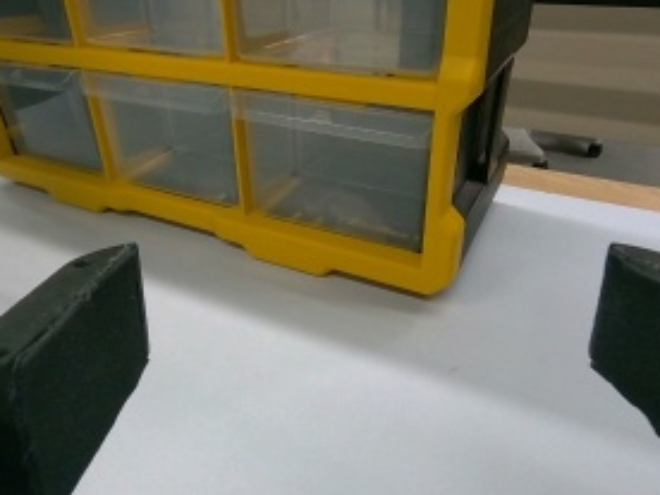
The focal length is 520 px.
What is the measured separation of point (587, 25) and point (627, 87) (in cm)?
17.7

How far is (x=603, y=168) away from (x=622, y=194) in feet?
5.507

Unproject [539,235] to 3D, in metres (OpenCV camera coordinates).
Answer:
(0.140, -0.008, 0.350)

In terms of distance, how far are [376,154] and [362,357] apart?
4.12 inches

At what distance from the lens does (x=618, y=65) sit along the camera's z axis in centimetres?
120.7

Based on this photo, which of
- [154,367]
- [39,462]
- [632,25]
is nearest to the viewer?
[39,462]

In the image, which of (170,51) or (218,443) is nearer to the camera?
(218,443)

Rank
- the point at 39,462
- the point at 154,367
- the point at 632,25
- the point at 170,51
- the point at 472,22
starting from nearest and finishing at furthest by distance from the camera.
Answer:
the point at 39,462, the point at 472,22, the point at 154,367, the point at 170,51, the point at 632,25

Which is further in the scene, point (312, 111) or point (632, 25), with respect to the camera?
point (632, 25)

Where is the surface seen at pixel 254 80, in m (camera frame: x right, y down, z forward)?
(-0.040, -0.089, 0.274)

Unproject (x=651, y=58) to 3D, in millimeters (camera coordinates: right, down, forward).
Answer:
(731, -430, 1173)

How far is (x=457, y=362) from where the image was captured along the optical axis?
9.86 inches

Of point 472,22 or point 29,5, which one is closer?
point 472,22

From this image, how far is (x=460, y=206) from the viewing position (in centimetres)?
27.4

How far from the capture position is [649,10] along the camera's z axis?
1126mm

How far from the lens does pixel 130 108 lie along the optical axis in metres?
0.341

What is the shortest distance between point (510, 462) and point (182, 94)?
25.1 cm

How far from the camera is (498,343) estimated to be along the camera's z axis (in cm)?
26.1

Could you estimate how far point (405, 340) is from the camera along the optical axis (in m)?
0.264

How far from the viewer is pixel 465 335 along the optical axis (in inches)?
10.46

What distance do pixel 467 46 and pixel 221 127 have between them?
0.156 meters

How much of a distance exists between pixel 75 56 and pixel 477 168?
0.265 m

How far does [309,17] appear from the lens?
0.252 meters
